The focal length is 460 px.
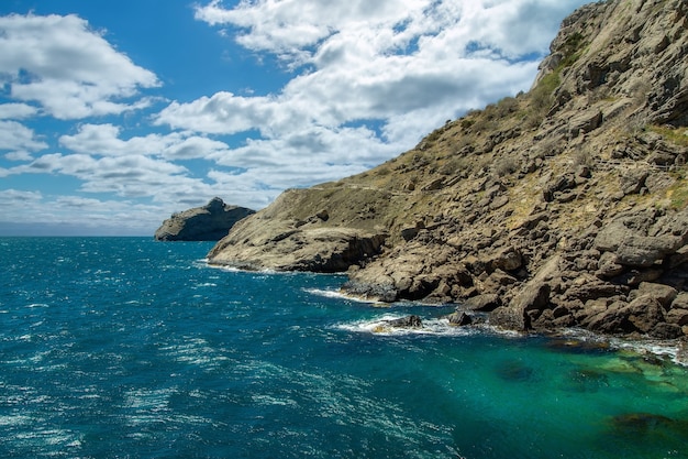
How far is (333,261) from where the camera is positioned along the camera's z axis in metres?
73.6

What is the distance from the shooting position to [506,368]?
25.5 m

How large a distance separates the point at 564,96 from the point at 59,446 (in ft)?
219

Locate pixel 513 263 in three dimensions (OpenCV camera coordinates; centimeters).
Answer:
(1593, 320, 4328)

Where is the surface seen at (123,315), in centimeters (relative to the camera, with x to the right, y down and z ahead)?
(-2061, 802, 4316)

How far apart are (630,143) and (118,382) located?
4623cm

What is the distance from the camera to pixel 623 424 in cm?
1847

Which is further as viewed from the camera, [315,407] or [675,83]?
[675,83]

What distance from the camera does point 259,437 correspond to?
18.4 meters

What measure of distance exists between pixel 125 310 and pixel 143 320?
6113mm

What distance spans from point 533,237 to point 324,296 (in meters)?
22.4

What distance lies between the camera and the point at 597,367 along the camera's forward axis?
24734 millimetres

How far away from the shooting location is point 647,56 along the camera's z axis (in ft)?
165

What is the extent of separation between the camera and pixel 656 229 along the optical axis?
32.3 meters

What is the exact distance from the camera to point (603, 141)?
47.1 m

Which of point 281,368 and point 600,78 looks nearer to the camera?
point 281,368

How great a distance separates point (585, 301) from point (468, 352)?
1070cm

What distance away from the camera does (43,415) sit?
20625mm

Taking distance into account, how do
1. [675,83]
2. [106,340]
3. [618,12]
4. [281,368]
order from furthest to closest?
[618,12] → [675,83] → [106,340] → [281,368]

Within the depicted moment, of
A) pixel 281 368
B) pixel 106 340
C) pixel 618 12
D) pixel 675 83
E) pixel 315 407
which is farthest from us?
pixel 618 12

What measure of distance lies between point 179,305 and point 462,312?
2918cm

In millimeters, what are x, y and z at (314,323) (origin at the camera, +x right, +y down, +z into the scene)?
(-2432, 7800, 38531)
